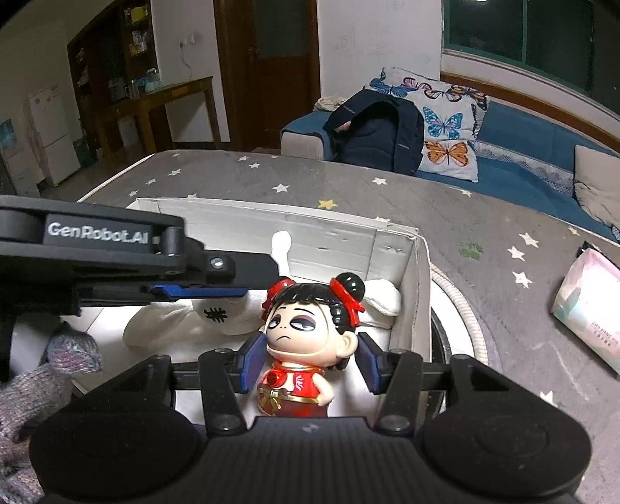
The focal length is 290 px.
- Judge whether the butterfly-print cushion at <446, 136> lies more than 3 m away from the camera. (Y/N)
- N
- What's the distance from my viewpoint to the blue sofa at <535, 144> in meters?
- 1.140 m
- I'd like the distance from the camera to the white plush rabbit at <217, 314>. Answer in meters.
- 0.192 m
- For the white cardboard box at <419, 295> and the red outfit at <303, 384>, whose distance to the camera is larger?
- The white cardboard box
- Range to pixel <332, 126> in meters?
- 1.045 m
- If I'm looking through this camera, how far away is the dark navy backpack at <380, 132> in meters?
- 1.050 m
- Pixel <309, 77> — depth in meters?
- 1.796 m
